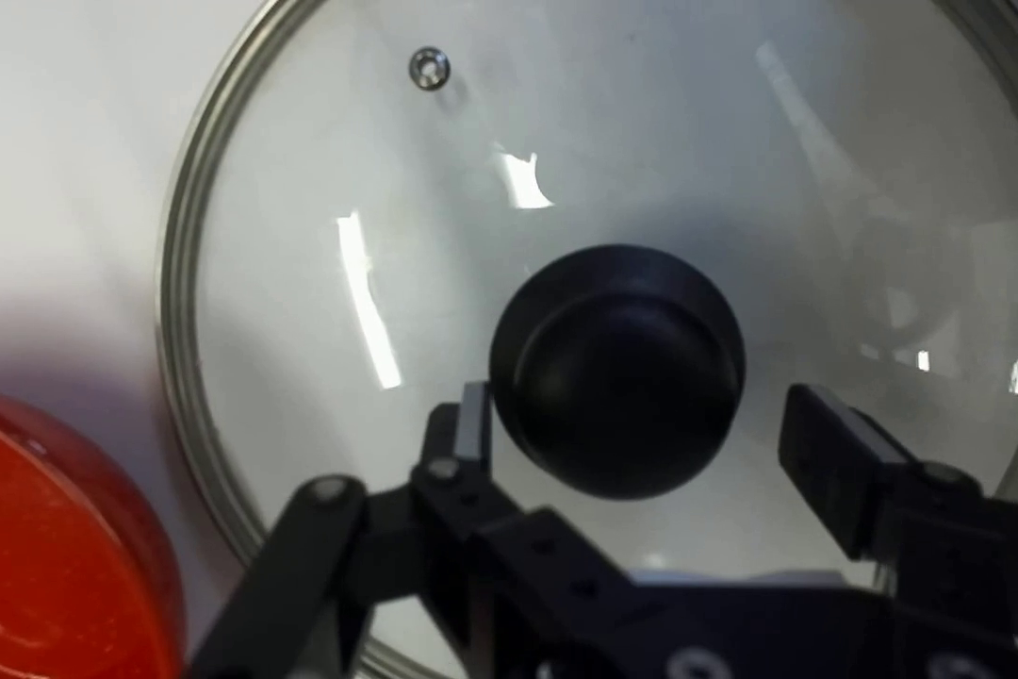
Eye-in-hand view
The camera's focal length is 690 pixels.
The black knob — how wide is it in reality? 5.5 centimeters
